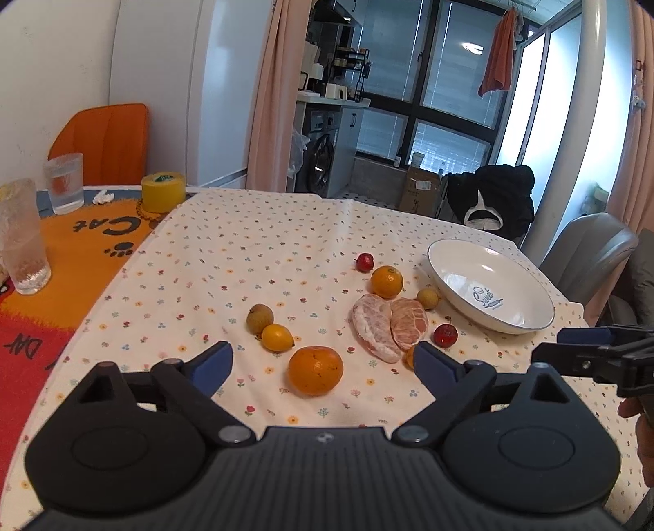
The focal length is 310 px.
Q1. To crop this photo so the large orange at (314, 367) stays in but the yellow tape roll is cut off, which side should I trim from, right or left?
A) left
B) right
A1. A

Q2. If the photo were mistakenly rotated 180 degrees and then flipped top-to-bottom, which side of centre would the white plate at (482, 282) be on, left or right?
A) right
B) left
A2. B

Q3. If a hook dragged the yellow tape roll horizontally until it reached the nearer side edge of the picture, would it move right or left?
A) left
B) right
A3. A

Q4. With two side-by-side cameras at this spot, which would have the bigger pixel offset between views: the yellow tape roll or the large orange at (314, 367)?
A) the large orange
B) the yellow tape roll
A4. A

